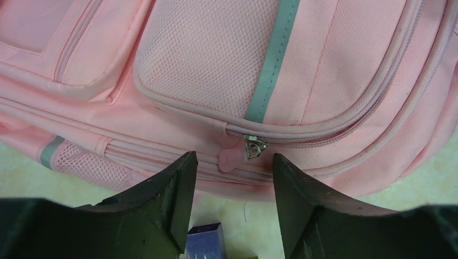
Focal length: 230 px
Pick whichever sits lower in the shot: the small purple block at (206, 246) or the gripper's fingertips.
the small purple block at (206, 246)
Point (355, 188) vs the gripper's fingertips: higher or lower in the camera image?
lower
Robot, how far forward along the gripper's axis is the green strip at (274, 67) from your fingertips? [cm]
approx. 1.9 cm
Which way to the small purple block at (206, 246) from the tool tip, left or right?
left
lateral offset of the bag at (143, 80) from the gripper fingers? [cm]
left 5.4 cm
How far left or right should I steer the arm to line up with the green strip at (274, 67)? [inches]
right 0.8 in
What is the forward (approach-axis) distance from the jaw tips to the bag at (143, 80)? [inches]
approx. 1.3 in
